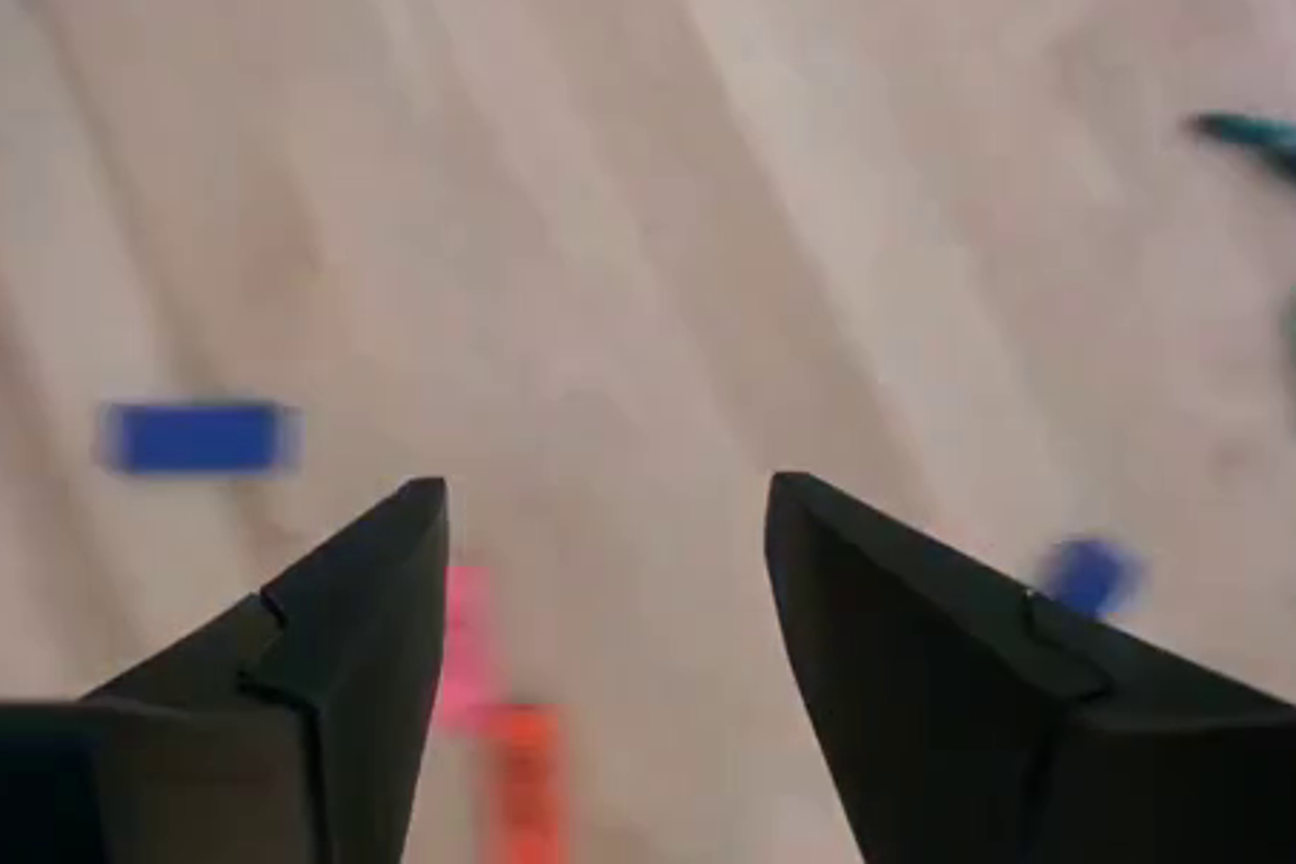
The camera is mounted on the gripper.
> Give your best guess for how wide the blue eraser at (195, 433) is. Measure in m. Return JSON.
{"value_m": 0.02}
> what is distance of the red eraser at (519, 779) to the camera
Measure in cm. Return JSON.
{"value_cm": 27}
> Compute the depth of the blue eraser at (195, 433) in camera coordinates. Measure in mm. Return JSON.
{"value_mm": 277}
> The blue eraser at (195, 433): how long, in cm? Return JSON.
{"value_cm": 6}
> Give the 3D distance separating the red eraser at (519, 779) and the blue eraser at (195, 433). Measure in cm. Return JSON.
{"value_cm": 14}
